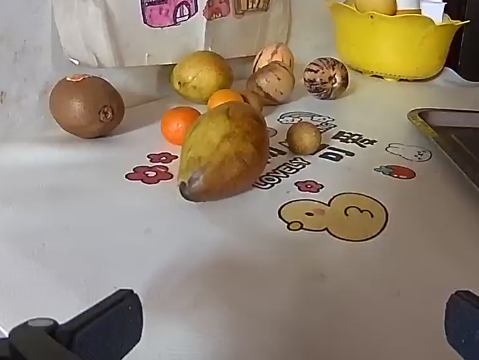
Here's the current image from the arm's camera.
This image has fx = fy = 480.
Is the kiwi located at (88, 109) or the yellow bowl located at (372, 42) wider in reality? yellow bowl
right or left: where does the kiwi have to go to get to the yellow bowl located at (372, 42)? right
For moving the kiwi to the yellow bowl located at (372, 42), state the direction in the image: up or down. up
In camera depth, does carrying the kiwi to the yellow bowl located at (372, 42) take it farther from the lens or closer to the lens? farther
